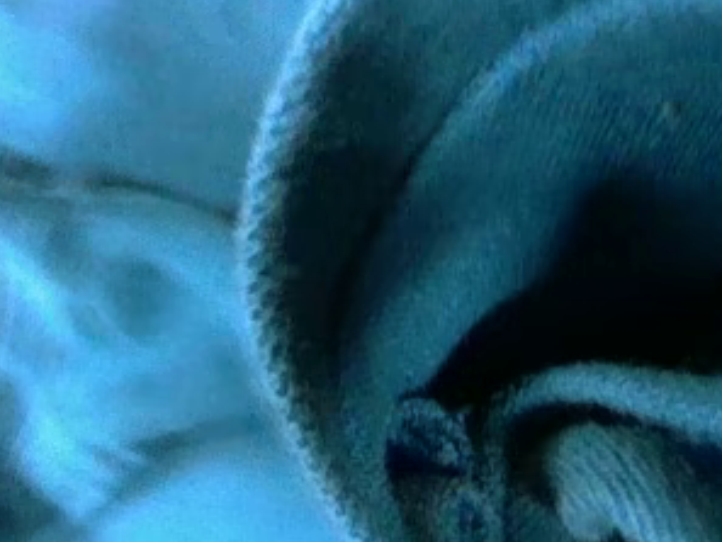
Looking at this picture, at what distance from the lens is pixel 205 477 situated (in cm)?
24.7

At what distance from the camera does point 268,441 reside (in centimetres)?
23.6

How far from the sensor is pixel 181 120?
8.31 inches

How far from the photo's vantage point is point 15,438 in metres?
0.261

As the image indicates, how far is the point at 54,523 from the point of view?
0.888 ft

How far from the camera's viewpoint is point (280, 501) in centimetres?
23.9

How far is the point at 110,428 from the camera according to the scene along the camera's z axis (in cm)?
24.3

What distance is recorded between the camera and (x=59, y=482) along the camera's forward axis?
0.261 meters
